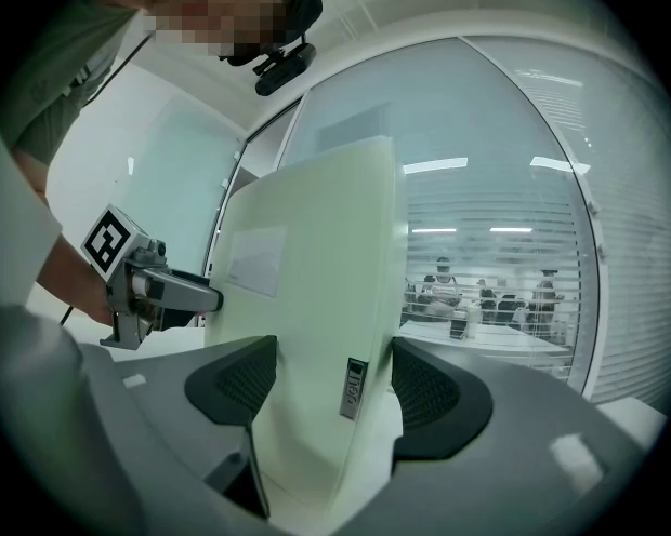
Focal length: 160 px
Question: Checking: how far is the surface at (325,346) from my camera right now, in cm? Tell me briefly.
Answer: Close to 8.2 cm.

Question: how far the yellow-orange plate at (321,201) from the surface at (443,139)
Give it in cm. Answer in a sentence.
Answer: This image doesn't seem to have a yellow-orange plate in it.

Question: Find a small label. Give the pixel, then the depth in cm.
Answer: (353,388), 7.1 cm

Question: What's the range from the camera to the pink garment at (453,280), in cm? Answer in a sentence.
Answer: I can't see the pink garment here.

